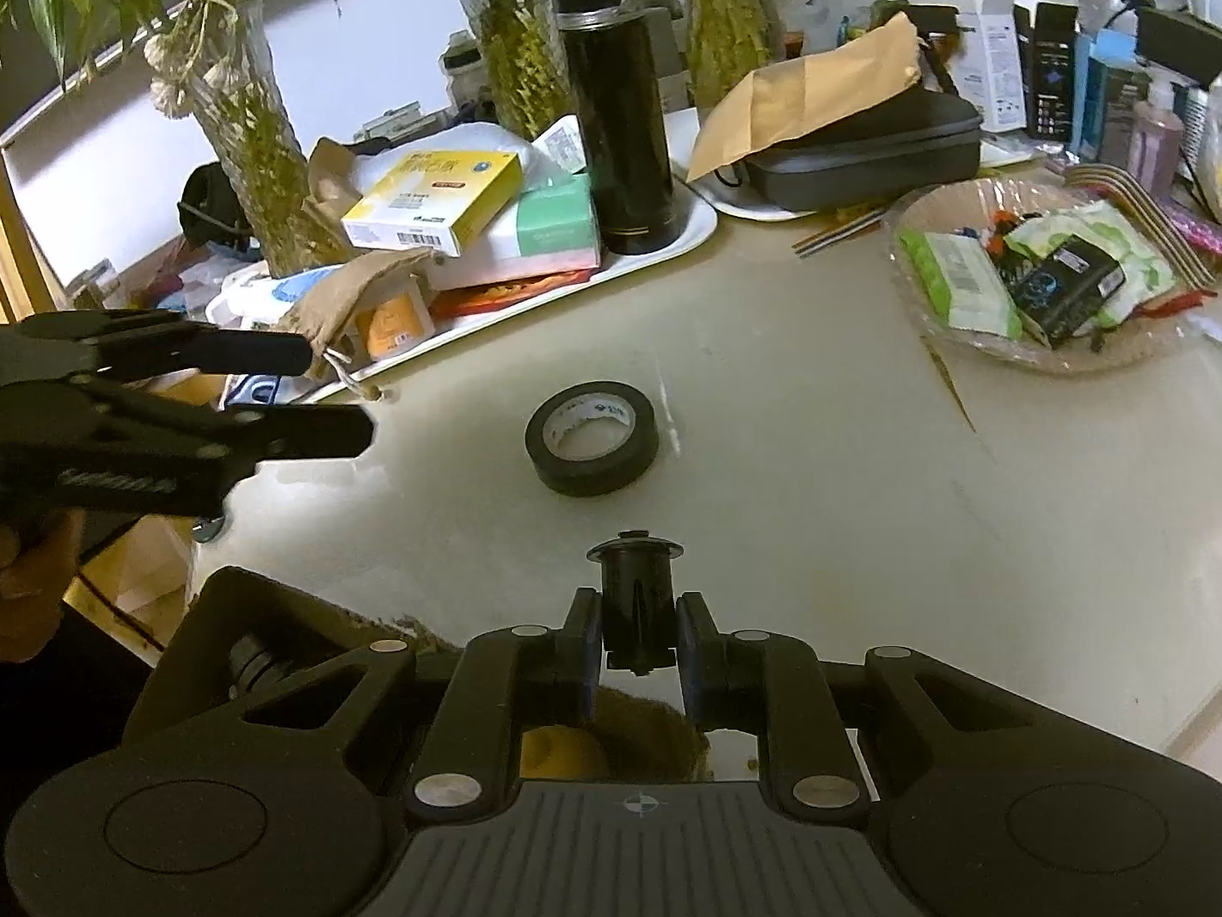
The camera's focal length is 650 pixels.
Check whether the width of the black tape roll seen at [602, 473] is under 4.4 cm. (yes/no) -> no
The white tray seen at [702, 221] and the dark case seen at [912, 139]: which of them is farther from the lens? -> white tray
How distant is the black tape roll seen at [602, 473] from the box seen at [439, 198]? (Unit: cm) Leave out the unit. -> 25.4
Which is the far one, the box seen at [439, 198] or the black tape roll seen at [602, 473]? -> box
